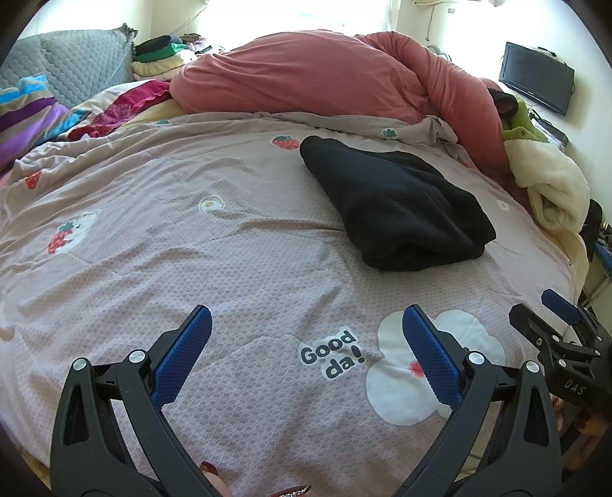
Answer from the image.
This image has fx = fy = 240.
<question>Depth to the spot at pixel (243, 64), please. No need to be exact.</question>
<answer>about 0.45 metres</answer>
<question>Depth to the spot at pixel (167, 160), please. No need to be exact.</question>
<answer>about 0.34 metres</answer>
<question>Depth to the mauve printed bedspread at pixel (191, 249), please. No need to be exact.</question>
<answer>about 0.21 metres</answer>
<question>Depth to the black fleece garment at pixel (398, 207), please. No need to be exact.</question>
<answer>about 0.20 metres</answer>
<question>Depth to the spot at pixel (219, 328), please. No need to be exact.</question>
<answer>about 0.15 metres</answer>
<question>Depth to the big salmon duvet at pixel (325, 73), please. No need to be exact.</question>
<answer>about 0.45 metres</answer>
